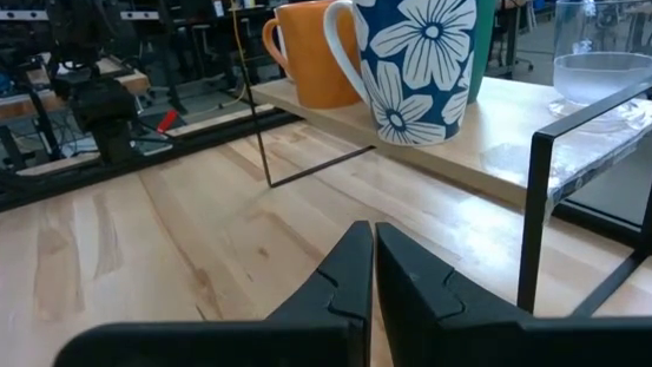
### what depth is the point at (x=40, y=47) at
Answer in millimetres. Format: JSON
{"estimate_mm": 461}

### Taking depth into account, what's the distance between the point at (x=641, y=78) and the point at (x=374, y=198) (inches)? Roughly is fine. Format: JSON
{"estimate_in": 12}

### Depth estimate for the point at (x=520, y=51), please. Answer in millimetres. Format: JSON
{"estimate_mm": 4413}

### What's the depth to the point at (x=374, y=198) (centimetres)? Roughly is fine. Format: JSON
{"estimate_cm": 50}

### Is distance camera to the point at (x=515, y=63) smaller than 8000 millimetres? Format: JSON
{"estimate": true}

